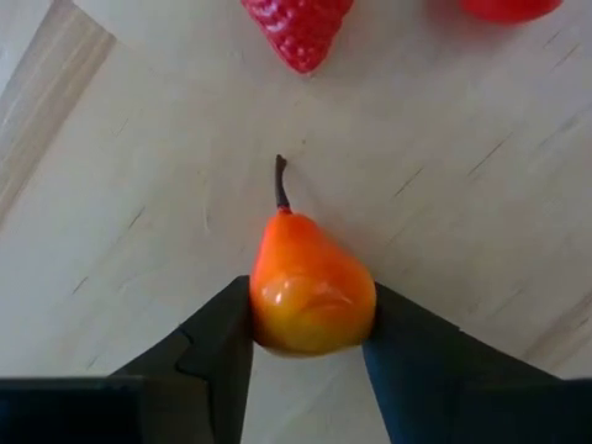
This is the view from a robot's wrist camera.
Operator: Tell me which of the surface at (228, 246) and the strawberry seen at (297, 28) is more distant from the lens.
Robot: It's the surface at (228, 246).
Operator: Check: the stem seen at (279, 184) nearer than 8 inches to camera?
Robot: yes
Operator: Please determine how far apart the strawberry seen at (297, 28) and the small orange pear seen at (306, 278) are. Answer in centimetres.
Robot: About 5.4 centimetres.
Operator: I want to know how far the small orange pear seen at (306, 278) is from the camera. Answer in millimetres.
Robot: About 86 millimetres from the camera.
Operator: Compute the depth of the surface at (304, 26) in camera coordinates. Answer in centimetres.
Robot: Estimated at 8.6 centimetres.
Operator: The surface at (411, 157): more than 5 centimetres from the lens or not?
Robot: yes
